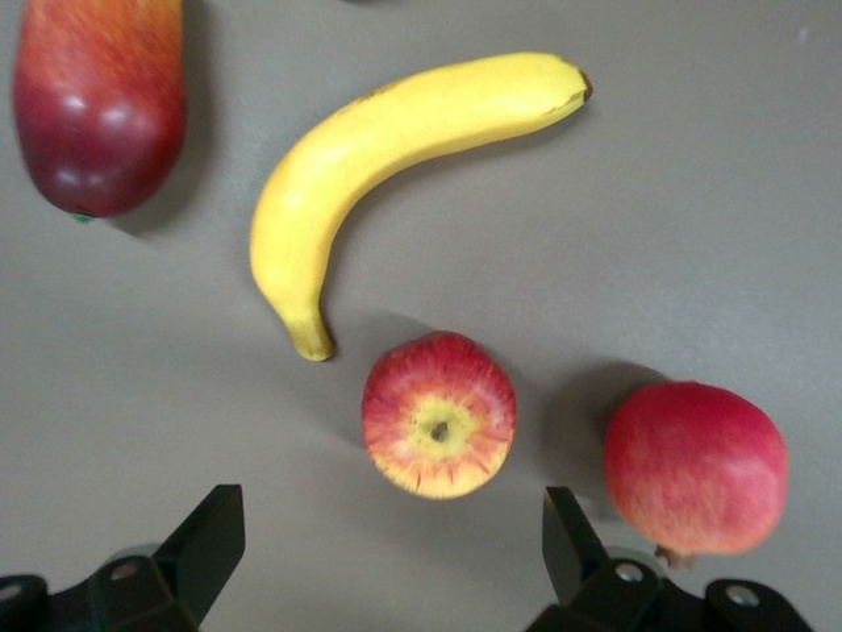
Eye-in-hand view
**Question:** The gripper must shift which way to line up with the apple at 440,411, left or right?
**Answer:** right

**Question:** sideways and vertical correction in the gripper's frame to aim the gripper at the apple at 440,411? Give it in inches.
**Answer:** 0.6 right, then 0.8 up

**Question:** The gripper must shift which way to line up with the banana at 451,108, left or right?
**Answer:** right

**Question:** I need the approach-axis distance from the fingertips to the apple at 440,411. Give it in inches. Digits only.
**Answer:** 1.9

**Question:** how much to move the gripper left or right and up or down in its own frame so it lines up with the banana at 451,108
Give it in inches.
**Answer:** 0.9 right, then 5.9 up

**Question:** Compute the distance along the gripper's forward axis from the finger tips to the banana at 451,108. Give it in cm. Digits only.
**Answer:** 7.3

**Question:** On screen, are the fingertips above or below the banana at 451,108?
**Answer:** below

